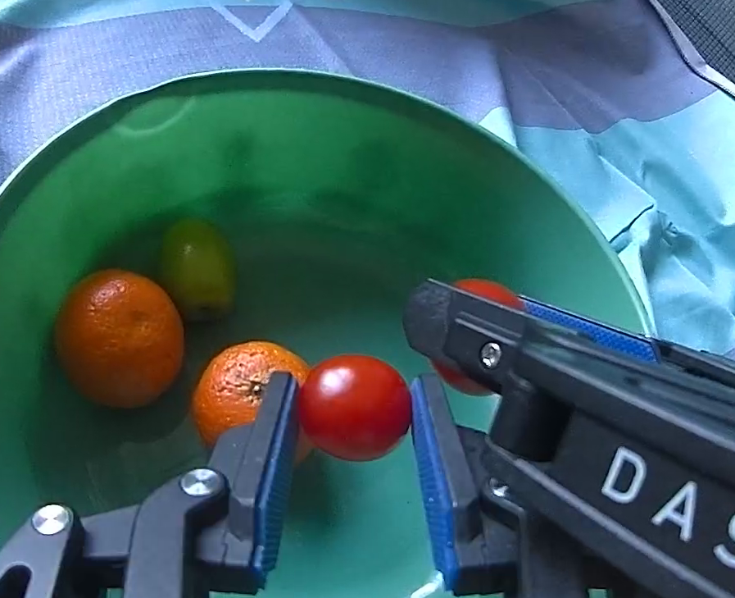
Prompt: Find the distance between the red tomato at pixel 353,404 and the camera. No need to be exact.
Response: 11 cm.

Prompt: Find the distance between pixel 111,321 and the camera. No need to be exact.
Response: 14 cm.

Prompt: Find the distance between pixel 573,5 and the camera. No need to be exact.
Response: 46 cm.

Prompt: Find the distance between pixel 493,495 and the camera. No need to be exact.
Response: 8 cm.

